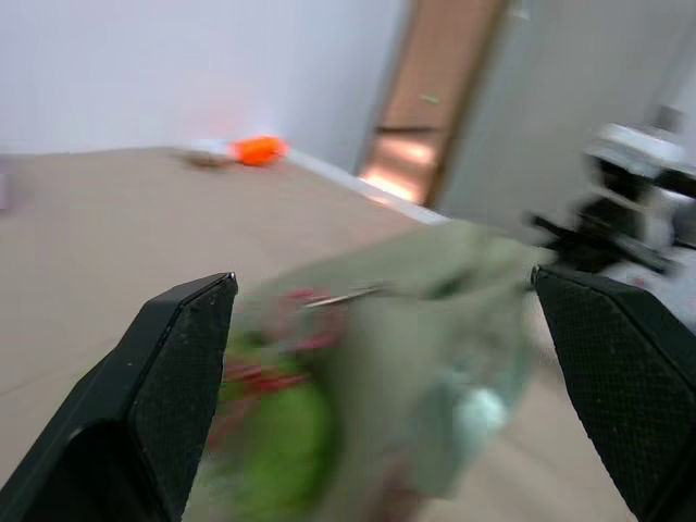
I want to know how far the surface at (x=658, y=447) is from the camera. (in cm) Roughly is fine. 6
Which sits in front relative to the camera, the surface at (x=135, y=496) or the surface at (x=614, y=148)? surface at (x=135, y=496)
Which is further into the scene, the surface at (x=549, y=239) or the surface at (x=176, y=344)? surface at (x=549, y=239)
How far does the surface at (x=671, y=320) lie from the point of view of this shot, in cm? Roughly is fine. 7
